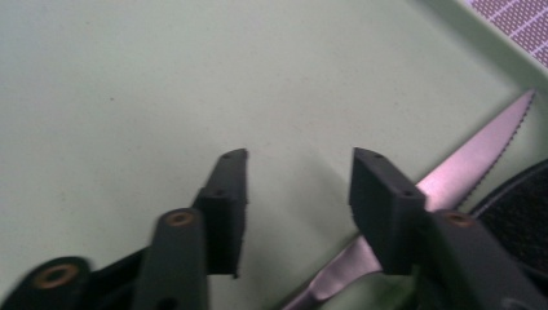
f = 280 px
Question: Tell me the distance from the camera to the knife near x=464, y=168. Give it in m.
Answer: 0.121 m

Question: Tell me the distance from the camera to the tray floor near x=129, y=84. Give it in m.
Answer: 0.150 m

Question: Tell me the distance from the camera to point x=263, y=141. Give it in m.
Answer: 0.137 m

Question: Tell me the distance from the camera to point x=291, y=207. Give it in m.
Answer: 0.129 m

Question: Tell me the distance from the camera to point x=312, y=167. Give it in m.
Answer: 0.132 m

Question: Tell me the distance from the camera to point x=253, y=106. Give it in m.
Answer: 0.141 m

